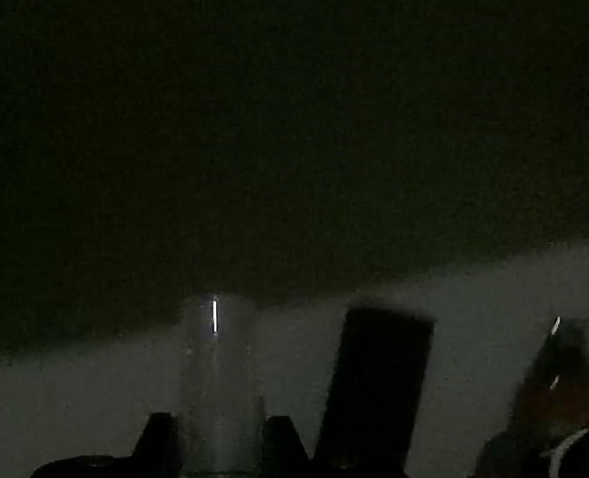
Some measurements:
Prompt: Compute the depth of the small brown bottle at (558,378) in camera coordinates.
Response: 8.0 in

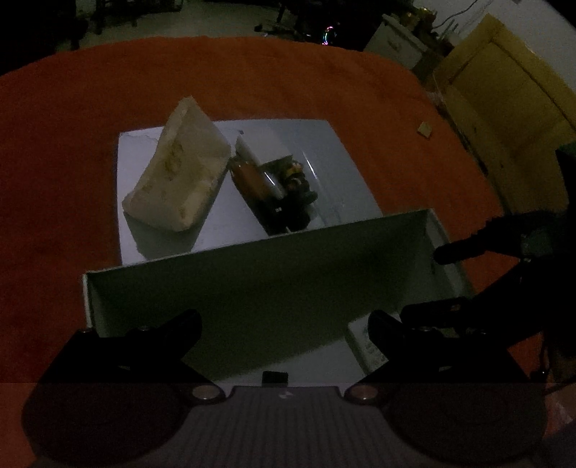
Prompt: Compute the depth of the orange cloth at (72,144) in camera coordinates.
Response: 11.1 in

